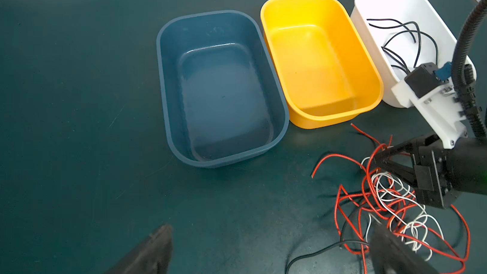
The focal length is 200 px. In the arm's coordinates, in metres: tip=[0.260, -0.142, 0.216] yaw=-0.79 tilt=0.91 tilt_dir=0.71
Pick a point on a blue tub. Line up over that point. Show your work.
Blue tub: at (226, 116)
Going straight down, the gripper lands at: (254, 230)
Gap right in the picture ≈ -0.050 m
Gap up in the picture ≈ 0.162 m
Picture right, in the arm's axes = (cos(yaw), sin(yaw)) = (cos(-0.79), sin(-0.79)) = (0.704, -0.710)
Picture up, in the arm's axes = (-sin(yaw), cos(yaw)) = (0.710, 0.704)
Move = gap right × picture right + gap up × picture up = -0.050 × (0.704, -0.710) + 0.162 × (0.710, 0.704) = (0.080, 0.150) m
Target = tip + move = (0.260, -0.142) + (0.080, 0.150) = (0.340, 0.008) m
Length of the move = √(0.080² + 0.150²) = 0.170 m
Lined up already (within 0.02 m)? 0.170 ≥ 0.02, so no
